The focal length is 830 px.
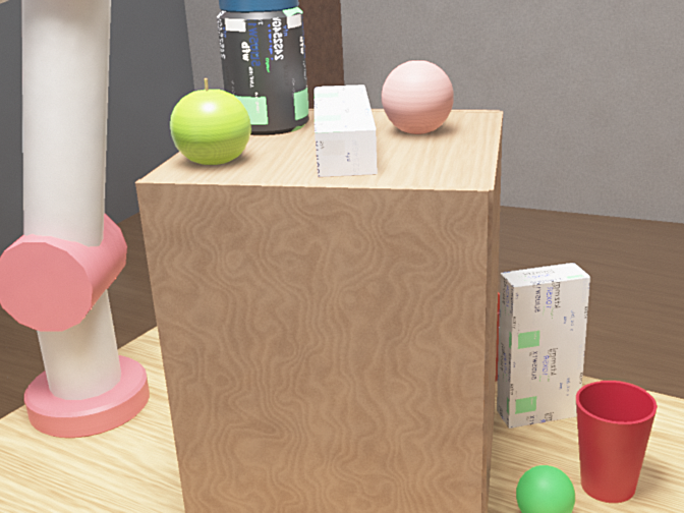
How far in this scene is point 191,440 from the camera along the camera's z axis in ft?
2.506

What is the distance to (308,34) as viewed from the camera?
2.646 m

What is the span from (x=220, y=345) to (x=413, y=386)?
169 millimetres

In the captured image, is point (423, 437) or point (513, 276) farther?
point (513, 276)

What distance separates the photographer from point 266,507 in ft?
2.551

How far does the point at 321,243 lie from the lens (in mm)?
660

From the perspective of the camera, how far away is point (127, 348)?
117.3 cm

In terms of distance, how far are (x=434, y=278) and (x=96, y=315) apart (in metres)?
0.476

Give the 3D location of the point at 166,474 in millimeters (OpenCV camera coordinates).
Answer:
(-188, 235, 906)

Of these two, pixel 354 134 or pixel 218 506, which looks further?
pixel 218 506

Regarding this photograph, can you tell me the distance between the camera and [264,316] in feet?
2.287

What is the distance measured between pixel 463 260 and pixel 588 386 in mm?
280

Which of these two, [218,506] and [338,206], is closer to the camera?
[338,206]

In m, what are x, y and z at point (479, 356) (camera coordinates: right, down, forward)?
(0.112, 0.081, 0.671)

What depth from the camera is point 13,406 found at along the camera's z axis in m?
2.710

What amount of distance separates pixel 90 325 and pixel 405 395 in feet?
1.420

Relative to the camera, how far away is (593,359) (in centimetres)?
278.4
